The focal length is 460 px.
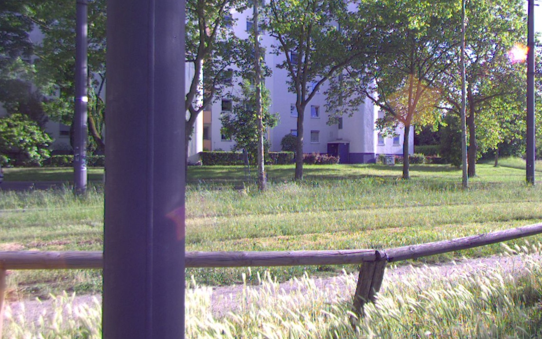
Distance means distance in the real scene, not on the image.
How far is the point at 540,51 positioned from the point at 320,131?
26.6m

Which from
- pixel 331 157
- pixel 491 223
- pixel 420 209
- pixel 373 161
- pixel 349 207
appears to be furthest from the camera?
pixel 331 157

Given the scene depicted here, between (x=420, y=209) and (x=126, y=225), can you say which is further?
(x=420, y=209)

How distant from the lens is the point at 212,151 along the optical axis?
41750 mm

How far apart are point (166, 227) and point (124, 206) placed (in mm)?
3063

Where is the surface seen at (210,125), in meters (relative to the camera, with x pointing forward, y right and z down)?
(46.97, -5.93, -4.28)

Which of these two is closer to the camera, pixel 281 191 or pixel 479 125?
pixel 281 191

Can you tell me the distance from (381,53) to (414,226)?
24765mm

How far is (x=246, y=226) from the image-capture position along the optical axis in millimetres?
8358

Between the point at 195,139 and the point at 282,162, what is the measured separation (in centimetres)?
831

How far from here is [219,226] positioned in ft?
27.3

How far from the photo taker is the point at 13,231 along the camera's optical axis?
837 cm

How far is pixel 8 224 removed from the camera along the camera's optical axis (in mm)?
9199

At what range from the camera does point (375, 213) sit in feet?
32.0

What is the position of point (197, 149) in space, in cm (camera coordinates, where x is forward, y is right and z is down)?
(4214, -636, -169)

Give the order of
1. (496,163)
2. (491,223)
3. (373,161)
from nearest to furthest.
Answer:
(491,223) → (373,161) → (496,163)

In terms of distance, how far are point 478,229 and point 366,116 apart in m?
44.3

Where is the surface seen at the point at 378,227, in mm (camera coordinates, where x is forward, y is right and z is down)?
(8261, 1943, 1015)

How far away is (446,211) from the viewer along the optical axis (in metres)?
10.3

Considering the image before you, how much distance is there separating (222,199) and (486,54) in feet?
73.8

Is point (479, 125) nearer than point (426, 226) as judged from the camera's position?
No

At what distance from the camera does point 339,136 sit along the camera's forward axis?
53.2 m

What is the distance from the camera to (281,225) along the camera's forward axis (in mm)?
8570
